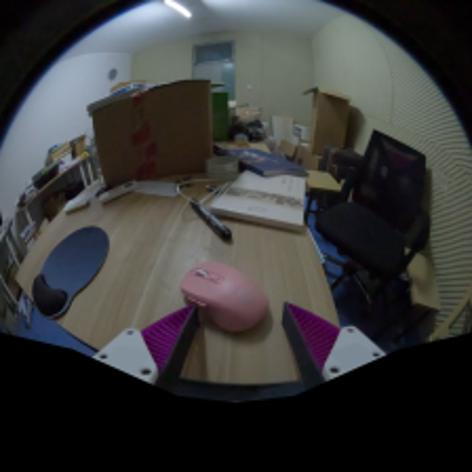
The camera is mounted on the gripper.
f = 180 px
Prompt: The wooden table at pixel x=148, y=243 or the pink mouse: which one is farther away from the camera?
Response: The wooden table sits farther back.

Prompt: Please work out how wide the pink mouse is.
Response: My estimate is 2.3 inches.

